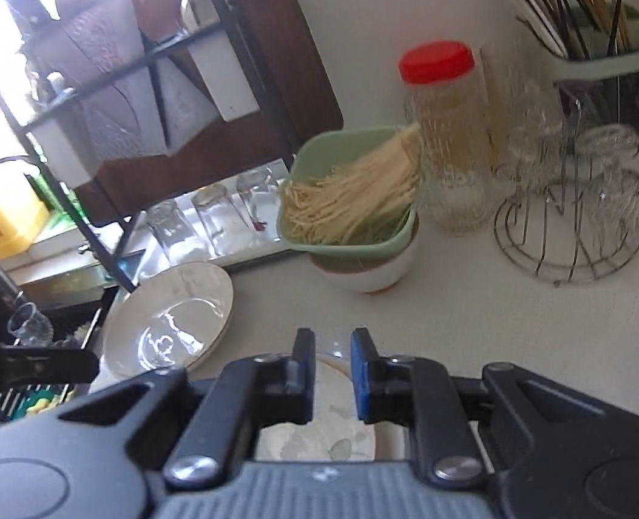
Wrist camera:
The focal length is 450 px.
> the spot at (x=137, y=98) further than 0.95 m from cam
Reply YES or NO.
NO
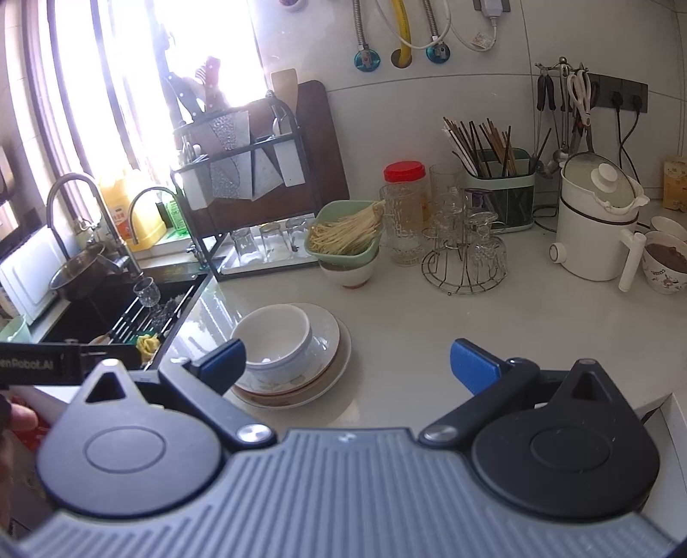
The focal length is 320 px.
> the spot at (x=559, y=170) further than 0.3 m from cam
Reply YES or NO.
YES
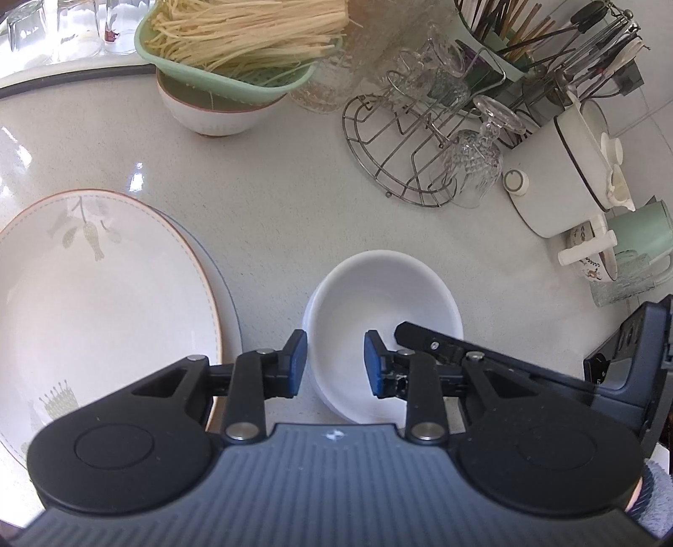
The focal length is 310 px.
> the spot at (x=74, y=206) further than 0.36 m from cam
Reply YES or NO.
NO
